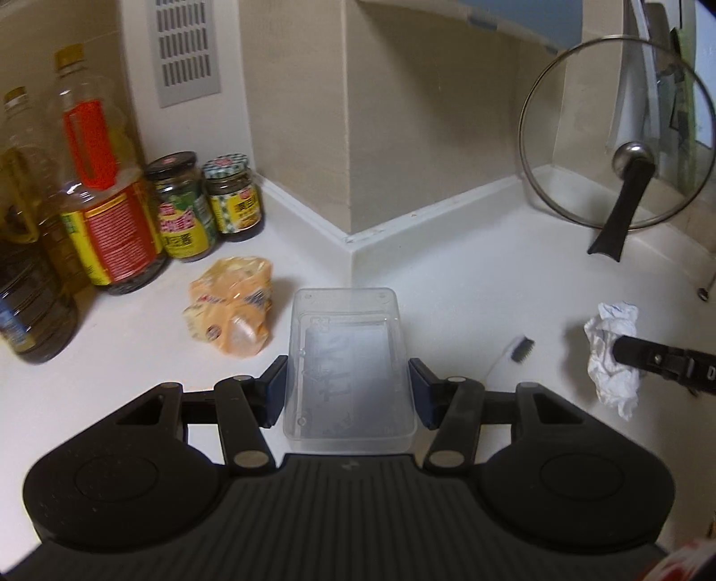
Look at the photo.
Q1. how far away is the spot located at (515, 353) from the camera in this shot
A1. 25.6 centimetres

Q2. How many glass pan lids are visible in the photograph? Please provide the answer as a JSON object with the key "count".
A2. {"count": 1}

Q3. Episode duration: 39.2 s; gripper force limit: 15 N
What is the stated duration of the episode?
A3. 39.2 s

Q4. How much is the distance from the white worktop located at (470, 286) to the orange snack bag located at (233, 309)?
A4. 23.4 centimetres

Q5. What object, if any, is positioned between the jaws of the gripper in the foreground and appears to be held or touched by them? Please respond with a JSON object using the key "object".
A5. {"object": "clear plastic container"}

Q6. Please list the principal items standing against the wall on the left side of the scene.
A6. Bottles and two jars

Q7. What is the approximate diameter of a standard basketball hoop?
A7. About 46 cm (18 inches)

